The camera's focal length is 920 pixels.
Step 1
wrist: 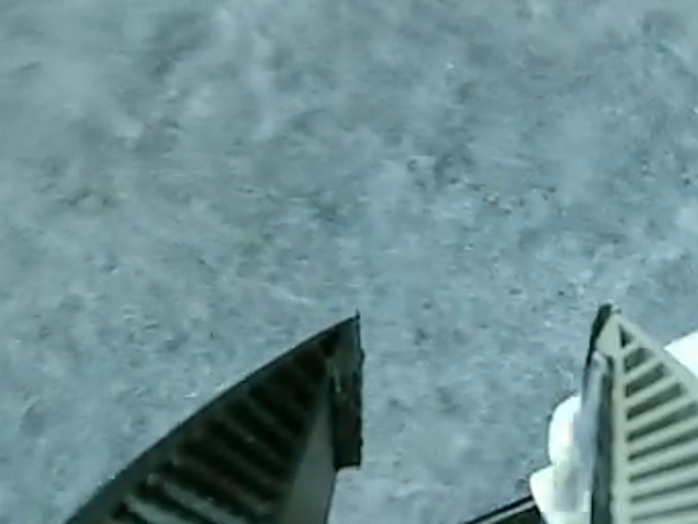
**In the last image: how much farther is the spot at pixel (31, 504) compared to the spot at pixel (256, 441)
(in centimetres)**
8 cm

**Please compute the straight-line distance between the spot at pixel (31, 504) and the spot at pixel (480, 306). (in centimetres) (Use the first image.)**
10 cm

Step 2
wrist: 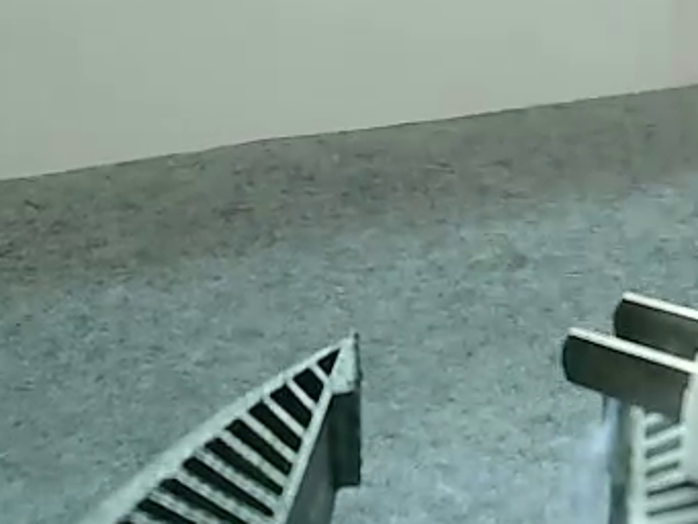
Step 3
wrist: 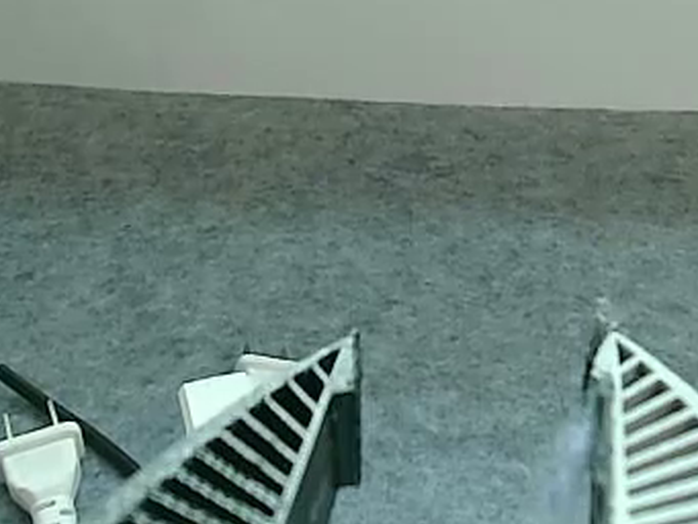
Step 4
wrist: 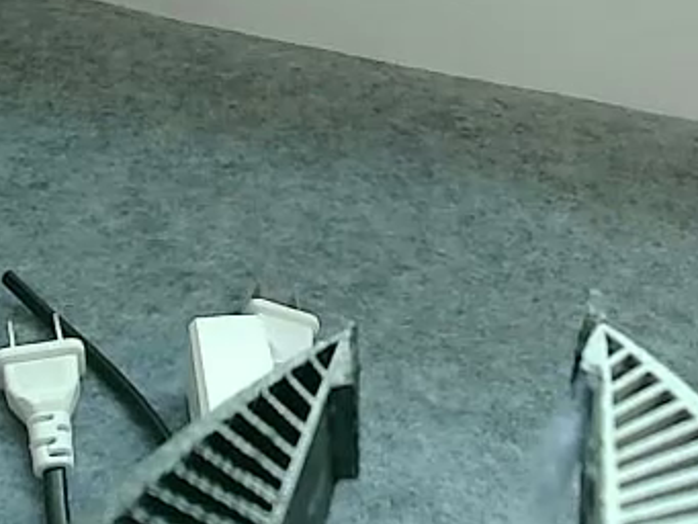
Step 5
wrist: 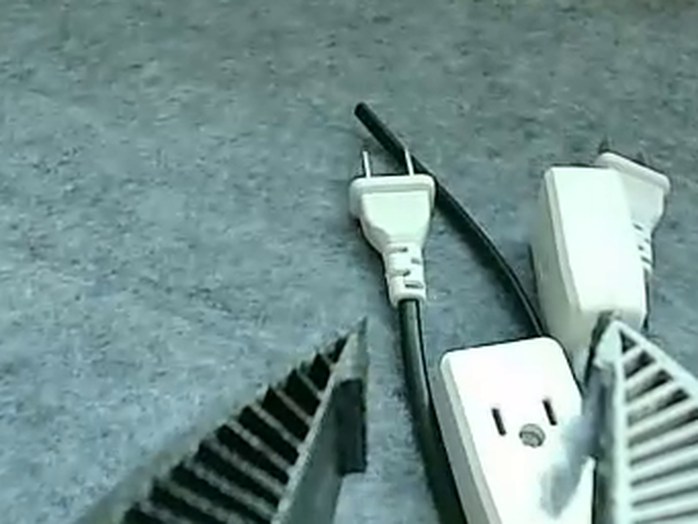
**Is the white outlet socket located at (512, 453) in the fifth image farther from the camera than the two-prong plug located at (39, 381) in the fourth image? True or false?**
false

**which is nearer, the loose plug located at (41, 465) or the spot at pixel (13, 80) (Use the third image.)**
the loose plug located at (41, 465)

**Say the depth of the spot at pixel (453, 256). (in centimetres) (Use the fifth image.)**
25 cm

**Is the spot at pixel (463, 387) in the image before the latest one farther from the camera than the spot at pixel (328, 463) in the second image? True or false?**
true

